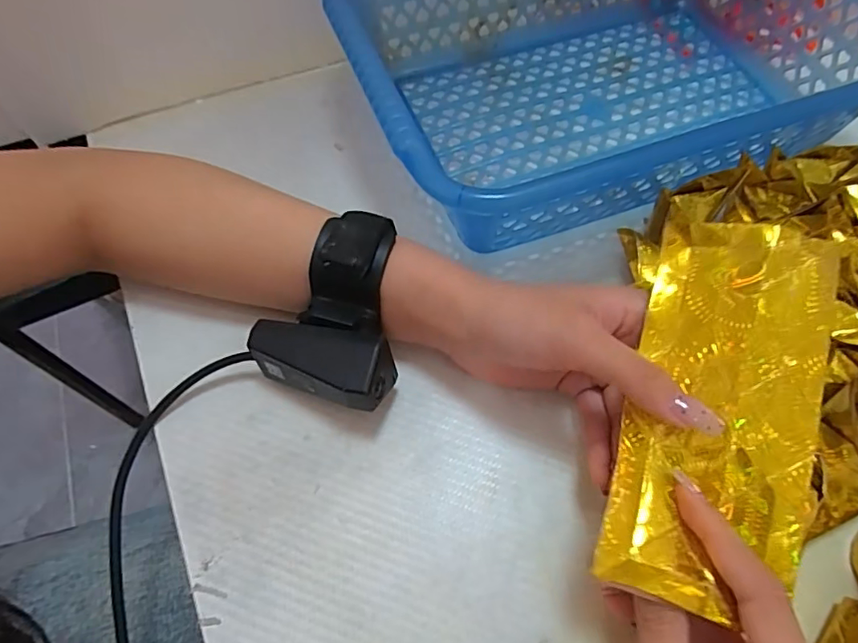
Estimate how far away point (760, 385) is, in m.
0.20
